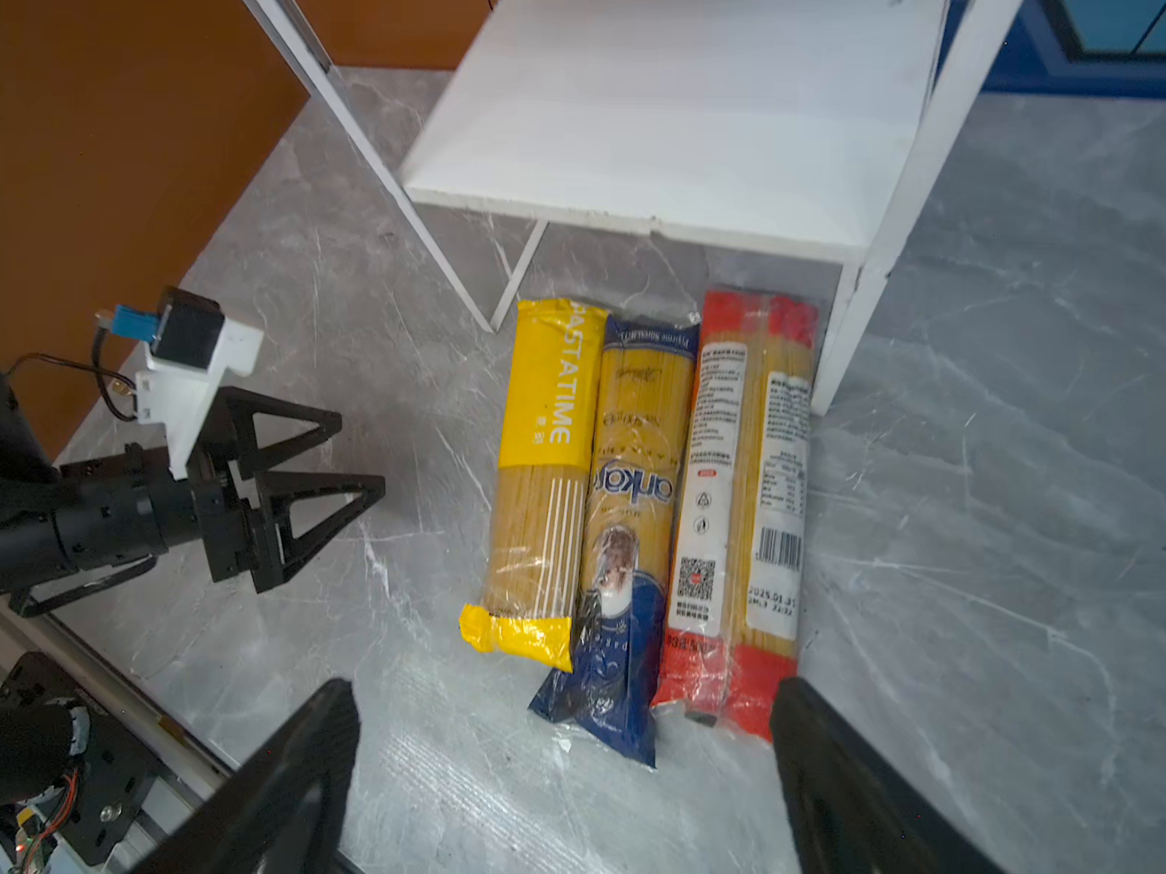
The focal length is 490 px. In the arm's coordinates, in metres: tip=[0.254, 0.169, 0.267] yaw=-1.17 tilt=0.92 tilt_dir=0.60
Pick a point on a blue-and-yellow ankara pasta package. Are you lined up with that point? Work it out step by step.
Blue-and-yellow ankara pasta package: at (599, 696)
Where the gripper would land if lowered vertically: (669, 682)
Error right in the picture: about -0.043 m
Error up in the picture: about -0.008 m
Picture right, in the arm's axes = (cos(yaw), sin(yaw)) = (cos(-1.17), sin(-1.17)) = (0.390, -0.921)
Picture up, in the arm's axes = (-sin(yaw), cos(yaw)) = (0.921, 0.390)
Move = error right * picture right + error up * picture up = -0.043 * (0.390, -0.921) + (-0.008) * (0.921, 0.390) = (-0.024, 0.036) m
Goal = tip + move = (0.254, 0.169) + (-0.024, 0.036) = (0.230, 0.205) m
Length of the move = sqrt((-0.024)^2 + 0.036^2) = 0.043 m
Lined up (within 0.02 m)? 0.043 >= 0.02, so no
